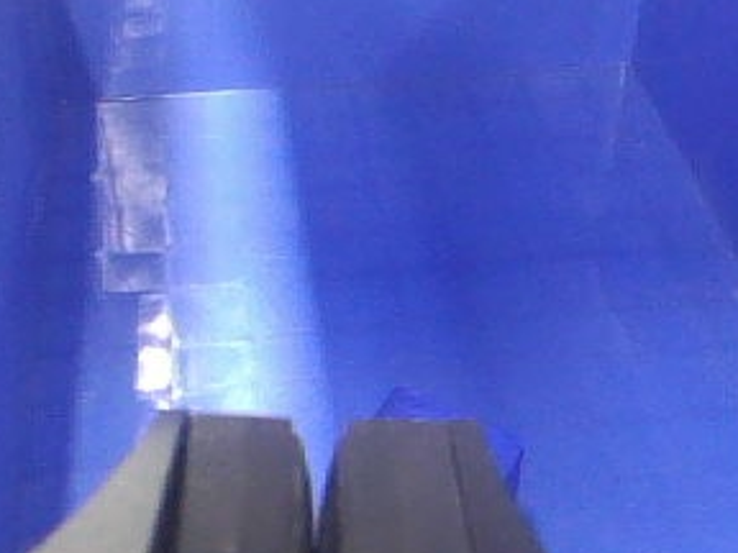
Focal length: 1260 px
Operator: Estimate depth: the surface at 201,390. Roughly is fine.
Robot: about 50 cm
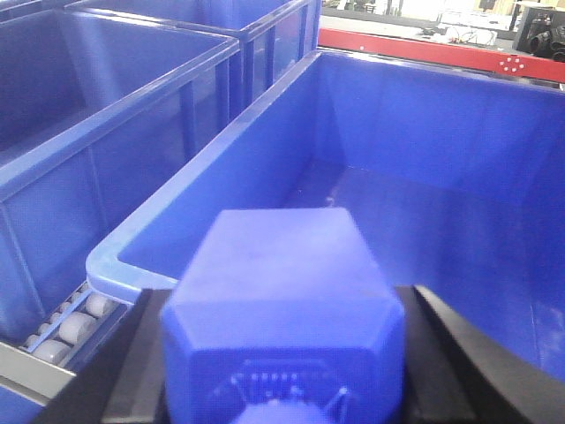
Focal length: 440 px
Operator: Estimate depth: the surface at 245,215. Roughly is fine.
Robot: about 12 cm
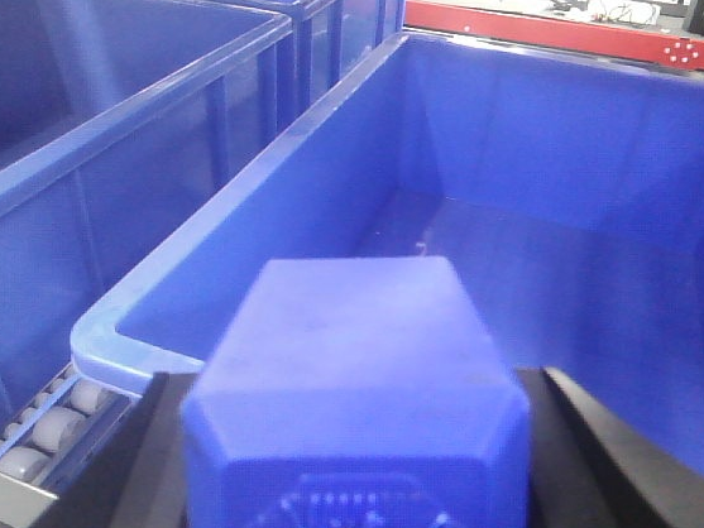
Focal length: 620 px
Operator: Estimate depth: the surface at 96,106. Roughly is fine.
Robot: about 79 cm
